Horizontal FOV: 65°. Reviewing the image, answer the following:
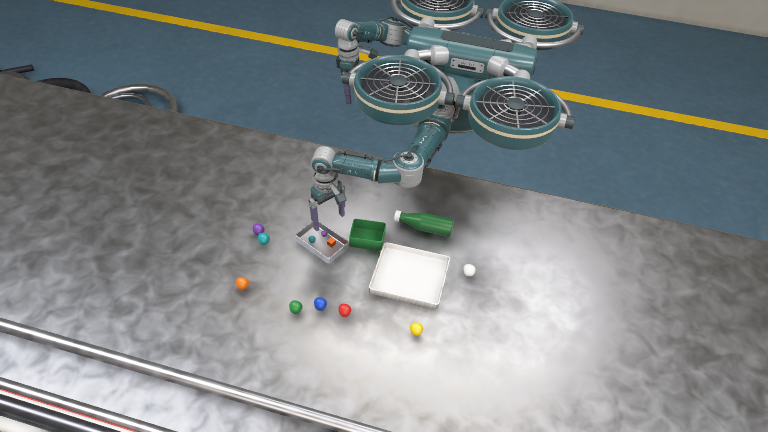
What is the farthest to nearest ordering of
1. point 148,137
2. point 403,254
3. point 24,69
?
point 24,69 > point 148,137 > point 403,254

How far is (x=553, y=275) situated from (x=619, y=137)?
7.307ft

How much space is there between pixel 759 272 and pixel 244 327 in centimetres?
151.7

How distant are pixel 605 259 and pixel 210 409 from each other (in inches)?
47.03

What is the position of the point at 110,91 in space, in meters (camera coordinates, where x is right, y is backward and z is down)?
(-1.666, -3.707, -0.758)

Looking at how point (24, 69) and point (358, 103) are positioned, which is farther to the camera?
point (24, 69)

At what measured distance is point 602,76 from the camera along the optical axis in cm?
415.2

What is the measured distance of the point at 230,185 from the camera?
1.985 metres

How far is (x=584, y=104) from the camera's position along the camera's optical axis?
3.918 m

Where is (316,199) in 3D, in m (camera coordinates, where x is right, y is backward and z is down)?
(-0.185, -1.672, -0.045)

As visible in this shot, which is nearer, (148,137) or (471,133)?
(148,137)

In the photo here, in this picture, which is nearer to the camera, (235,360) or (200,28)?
(235,360)

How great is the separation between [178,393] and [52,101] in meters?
1.359

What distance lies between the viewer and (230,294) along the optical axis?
1689 millimetres

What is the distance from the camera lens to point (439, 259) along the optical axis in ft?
5.903

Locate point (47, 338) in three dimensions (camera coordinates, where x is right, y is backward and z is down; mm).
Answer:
(-846, -1530, 308)

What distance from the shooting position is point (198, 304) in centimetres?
166.1

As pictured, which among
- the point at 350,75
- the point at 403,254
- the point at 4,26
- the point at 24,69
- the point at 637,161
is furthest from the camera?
the point at 4,26

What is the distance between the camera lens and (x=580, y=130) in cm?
372.9

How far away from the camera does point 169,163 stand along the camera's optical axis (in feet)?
6.709

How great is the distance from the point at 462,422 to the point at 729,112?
340.5 centimetres

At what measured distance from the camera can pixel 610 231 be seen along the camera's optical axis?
1916 millimetres

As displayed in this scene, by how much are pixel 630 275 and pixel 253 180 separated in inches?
47.74
